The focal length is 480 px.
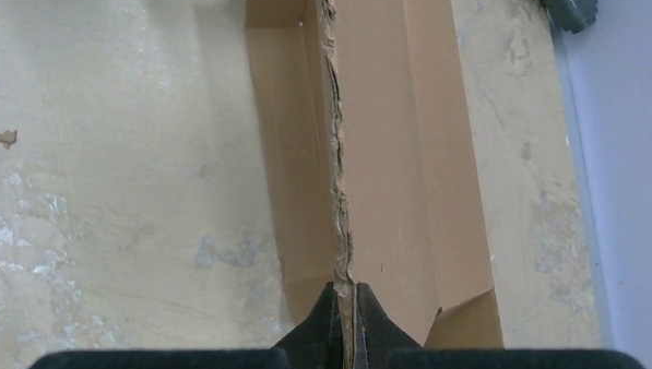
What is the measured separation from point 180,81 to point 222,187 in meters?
0.11

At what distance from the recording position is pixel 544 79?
0.58 metres

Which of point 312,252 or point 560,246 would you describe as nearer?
point 312,252

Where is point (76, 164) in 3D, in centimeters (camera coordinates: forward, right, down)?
(42.2, -21.5, -1.7)

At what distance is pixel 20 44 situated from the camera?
0.42m

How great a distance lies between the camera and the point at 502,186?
55.1 centimetres

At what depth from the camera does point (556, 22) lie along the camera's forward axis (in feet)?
1.88

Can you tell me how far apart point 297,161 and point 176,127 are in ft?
0.39

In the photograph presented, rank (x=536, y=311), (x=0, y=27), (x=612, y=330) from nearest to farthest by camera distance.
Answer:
(x=0, y=27), (x=536, y=311), (x=612, y=330)

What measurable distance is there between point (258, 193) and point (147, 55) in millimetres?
162

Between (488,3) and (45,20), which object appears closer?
(45,20)

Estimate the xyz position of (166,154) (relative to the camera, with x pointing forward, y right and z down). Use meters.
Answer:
(0.444, -0.146, -0.027)

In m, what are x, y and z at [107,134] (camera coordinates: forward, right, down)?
(0.431, -0.193, -0.044)

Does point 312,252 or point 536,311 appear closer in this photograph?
point 312,252

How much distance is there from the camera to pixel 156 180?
1.444ft

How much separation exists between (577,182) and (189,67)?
48.3cm

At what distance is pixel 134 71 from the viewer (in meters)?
0.44

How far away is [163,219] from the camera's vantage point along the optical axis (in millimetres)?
439

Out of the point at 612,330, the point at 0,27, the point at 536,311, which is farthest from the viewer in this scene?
the point at 612,330

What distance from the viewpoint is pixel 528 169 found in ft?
1.85

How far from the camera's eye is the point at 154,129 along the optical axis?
1.452 feet

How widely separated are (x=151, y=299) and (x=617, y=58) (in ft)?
1.91

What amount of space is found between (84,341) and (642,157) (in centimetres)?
61.7
